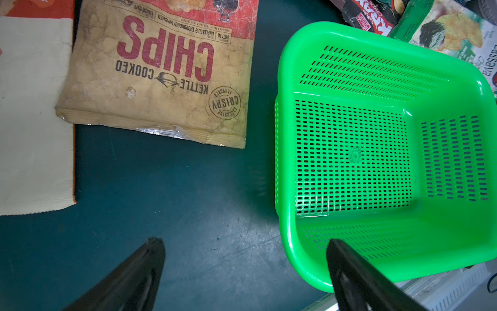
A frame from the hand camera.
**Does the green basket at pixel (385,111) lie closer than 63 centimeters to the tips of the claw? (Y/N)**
Y

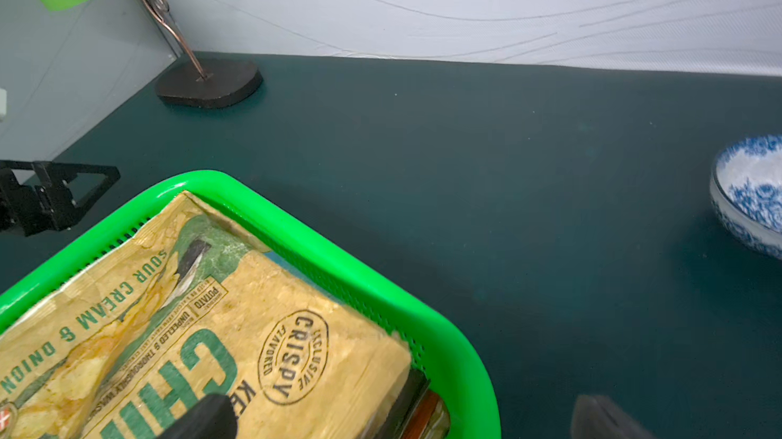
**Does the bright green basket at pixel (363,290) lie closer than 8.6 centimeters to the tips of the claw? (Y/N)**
N

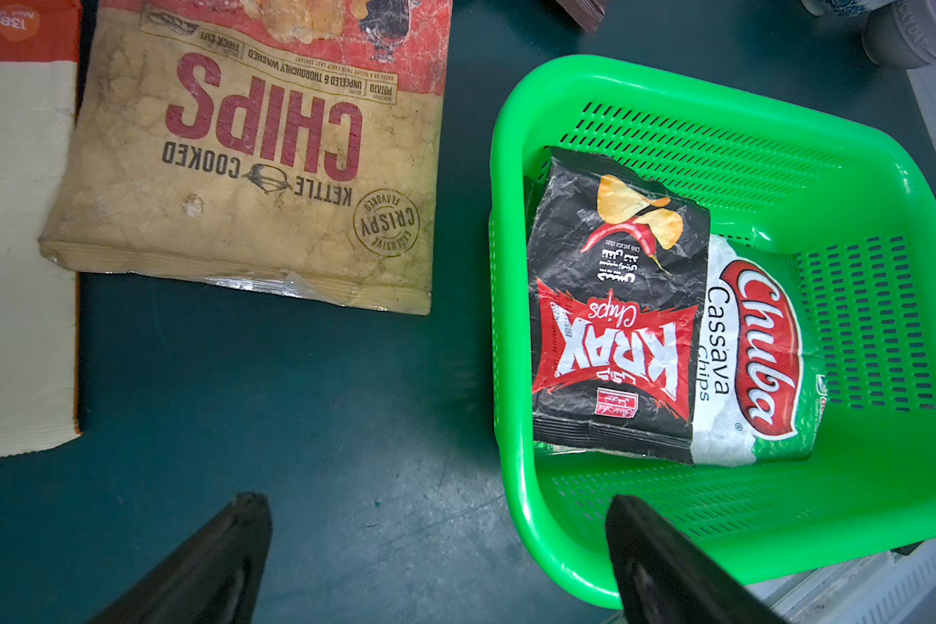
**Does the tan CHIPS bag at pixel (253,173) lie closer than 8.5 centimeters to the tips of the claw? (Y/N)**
N

